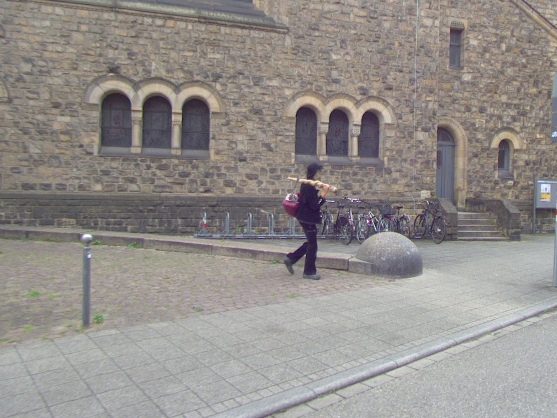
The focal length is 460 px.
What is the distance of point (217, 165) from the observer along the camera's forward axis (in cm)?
1298

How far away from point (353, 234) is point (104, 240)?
229 inches

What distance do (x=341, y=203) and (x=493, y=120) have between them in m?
7.86

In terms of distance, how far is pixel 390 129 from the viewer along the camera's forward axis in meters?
14.1

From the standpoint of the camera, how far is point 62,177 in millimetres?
12223

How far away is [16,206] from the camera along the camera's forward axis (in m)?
11.9

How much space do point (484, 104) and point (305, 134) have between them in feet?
22.7

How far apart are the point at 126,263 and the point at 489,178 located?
43.1ft

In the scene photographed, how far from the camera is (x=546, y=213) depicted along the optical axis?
54.5 feet

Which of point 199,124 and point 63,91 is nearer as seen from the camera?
point 63,91

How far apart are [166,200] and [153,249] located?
11.0 ft

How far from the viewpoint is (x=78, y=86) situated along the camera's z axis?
40.1ft

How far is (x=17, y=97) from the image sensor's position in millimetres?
11934

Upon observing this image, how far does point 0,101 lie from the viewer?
1183 centimetres

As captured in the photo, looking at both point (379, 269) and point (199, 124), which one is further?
point (199, 124)

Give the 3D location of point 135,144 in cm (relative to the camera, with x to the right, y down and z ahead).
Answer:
(-380, -167, 1263)

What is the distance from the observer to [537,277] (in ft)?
26.5

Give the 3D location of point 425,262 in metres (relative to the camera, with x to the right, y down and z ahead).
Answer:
(3.05, 1.07, 9.40)

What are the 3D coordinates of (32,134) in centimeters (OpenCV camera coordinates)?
(-614, -181, 1202)

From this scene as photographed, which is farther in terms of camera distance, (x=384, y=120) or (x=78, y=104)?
(x=384, y=120)

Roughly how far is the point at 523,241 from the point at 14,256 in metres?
13.1

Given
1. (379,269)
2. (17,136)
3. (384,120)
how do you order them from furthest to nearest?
(384,120) > (17,136) > (379,269)

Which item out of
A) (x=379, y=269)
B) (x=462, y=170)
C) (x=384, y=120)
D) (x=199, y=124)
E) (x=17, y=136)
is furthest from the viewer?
(x=462, y=170)
